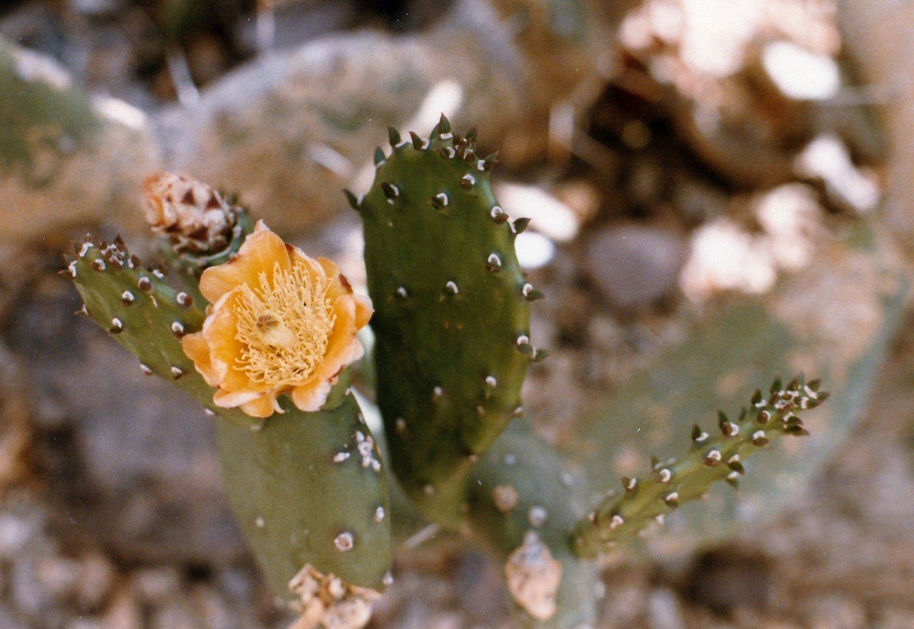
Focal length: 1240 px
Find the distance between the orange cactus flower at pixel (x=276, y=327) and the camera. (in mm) 388 mm.
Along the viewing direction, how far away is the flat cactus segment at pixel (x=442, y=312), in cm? 45.6 cm.
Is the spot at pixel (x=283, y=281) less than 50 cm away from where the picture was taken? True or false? True.
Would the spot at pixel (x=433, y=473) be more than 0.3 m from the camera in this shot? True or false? True.
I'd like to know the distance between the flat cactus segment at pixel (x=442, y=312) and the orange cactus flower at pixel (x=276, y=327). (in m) 0.085 m.
